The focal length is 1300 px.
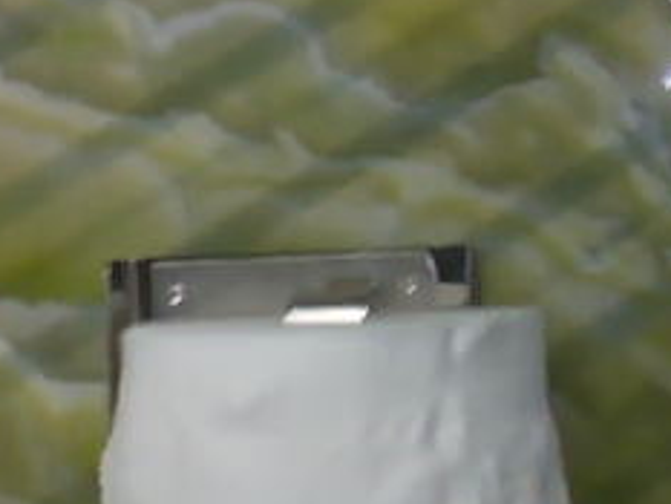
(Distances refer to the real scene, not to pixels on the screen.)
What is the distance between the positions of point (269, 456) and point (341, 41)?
151mm

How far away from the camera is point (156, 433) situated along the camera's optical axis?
10.57 inches

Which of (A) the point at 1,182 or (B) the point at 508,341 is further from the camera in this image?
(A) the point at 1,182

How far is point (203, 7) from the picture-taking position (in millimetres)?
366

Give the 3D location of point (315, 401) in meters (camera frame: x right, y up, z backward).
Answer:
(-0.004, -0.029, -0.253)

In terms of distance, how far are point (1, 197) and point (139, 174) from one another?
0.125 ft

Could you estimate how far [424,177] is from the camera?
14.45 inches

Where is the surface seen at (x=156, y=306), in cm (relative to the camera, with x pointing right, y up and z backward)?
(-4.9, -1.5, -36.0)

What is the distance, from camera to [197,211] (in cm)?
36.6

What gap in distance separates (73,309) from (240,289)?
47 millimetres

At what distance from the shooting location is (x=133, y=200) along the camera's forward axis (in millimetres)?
366

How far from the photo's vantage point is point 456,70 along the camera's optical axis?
367 mm

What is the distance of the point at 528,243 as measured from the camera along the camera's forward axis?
0.367 m

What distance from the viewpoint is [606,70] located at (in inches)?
14.50

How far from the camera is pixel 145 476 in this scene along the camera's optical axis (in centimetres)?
27.1

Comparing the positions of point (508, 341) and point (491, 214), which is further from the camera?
point (491, 214)

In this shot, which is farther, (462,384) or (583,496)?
(583,496)

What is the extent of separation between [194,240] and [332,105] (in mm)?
54

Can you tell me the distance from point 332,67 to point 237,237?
5.5 cm

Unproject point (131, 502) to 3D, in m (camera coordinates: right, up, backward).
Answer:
(-0.042, -0.052, -0.276)

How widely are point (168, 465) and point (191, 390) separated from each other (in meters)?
0.016
